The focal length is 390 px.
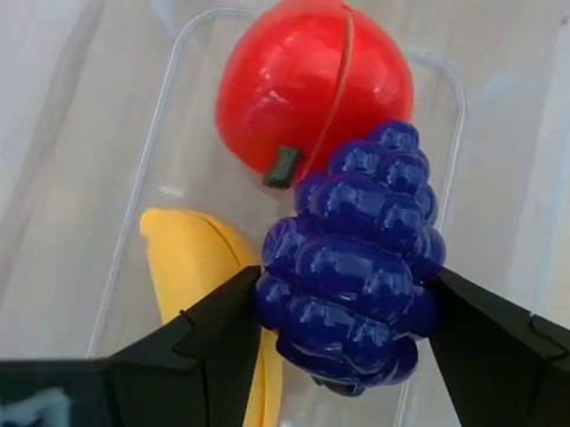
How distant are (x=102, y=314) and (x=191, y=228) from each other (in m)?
0.061

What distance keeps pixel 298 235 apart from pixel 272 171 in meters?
0.029

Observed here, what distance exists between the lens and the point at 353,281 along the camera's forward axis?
0.082 metres

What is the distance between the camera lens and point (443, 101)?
156mm

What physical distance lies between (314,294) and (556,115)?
0.464ft

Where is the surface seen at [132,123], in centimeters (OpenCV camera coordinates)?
(-6.0, -3.6, 15.6)

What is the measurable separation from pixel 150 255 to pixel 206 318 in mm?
63

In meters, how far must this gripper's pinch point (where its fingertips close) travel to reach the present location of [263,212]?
0.054

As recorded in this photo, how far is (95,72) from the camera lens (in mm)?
158

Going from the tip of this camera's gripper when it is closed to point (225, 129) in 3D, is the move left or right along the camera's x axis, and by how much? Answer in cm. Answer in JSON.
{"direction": "left", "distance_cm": 3.4}

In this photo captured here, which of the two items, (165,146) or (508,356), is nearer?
(508,356)

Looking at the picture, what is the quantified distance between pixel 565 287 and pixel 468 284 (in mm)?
94

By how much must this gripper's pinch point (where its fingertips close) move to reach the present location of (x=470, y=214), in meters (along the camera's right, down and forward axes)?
(0.059, -0.019, 0.043)

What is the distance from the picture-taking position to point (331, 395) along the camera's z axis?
0.478 ft

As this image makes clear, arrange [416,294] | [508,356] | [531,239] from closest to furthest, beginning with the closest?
[508,356]
[416,294]
[531,239]

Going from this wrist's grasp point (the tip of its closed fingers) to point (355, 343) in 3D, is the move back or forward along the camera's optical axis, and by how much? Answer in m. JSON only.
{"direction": "back", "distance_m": 0.027}

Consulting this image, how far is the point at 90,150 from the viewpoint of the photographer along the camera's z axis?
0.155 meters

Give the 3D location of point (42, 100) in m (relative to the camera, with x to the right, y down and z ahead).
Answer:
(-0.096, -0.045, 0.157)

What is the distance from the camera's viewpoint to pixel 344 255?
0.273 feet

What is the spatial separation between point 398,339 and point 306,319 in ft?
0.077

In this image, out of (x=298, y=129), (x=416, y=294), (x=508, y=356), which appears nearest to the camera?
(x=508, y=356)

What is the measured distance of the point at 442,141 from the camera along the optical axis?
0.154 metres

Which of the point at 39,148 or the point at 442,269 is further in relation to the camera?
the point at 39,148

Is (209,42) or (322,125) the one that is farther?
(209,42)

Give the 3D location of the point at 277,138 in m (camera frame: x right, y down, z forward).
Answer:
(-0.002, -0.021, 0.109)

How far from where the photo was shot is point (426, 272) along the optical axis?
0.091 metres

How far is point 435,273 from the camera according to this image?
0.093 metres
